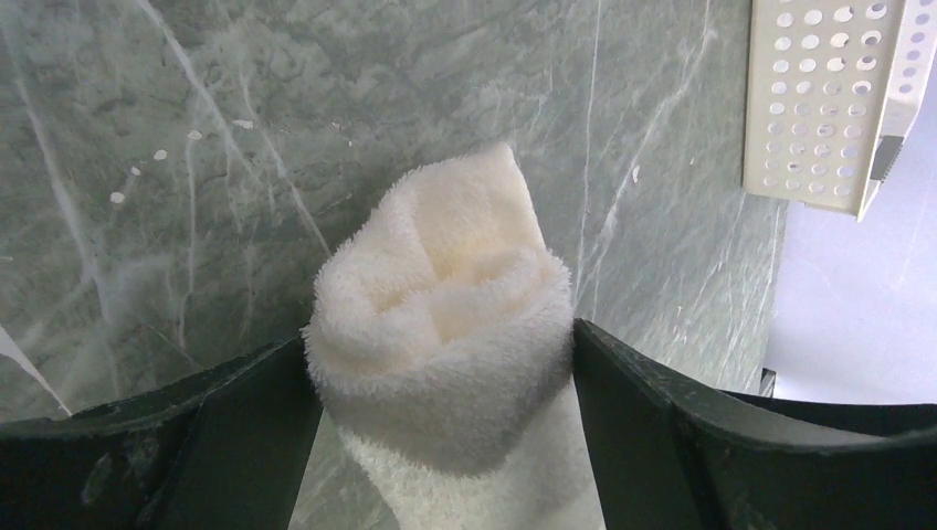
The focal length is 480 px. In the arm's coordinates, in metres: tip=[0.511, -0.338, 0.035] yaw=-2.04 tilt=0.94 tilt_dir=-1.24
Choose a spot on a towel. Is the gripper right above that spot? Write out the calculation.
Towel: pixel (438, 334)
Spot straight below the gripper: (447, 323)
Gap right in the picture ≈ -0.022 m
Gap up in the picture ≈ 0.010 m, after correcting for the viewing angle (in raw pixels, the point is below the landing spot)
Picture right, in the arm's axes = (cos(yaw), sin(yaw)) = (cos(-2.04), sin(-2.04)) = (-0.452, -0.892)
Picture up, in the arm's axes = (-sin(yaw), cos(yaw)) = (0.892, -0.452)
Move = gap right * picture right + gap up * picture up = -0.022 * (-0.452, -0.892) + 0.010 * (0.892, -0.452) = (0.019, 0.015) m
New position = tip + move = (0.511, -0.338) + (0.019, 0.015) = (0.530, -0.323) m
Distance to move = sqrt(0.019^2 + 0.015^2) = 0.024 m
Lined up (within 0.02 m)? 0.024 >= 0.02, so no
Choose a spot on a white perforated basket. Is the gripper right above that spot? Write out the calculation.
White perforated basket: pixel (841, 61)
Spot straight below the gripper: (447, 323)
Gap right in the picture ≈ 0.305 m
Gap up in the picture ≈ 0.105 m
Picture right, in the arm's axes = (cos(yaw), sin(yaw)) = (cos(-2.04), sin(-2.04)) = (-0.452, -0.892)
Picture up, in the arm's axes = (-sin(yaw), cos(yaw)) = (0.892, -0.452)
Move = gap right * picture right + gap up * picture up = 0.305 * (-0.452, -0.892) + 0.105 * (0.892, -0.452) = (-0.044, -0.320) m
New position = tip + move = (0.511, -0.338) + (-0.044, -0.320) = (0.467, -0.658) m
Distance to move = sqrt((-0.044)^2 + (-0.320)^2) = 0.323 m
Lined up (within 0.02 m)? 0.323 >= 0.02, so no
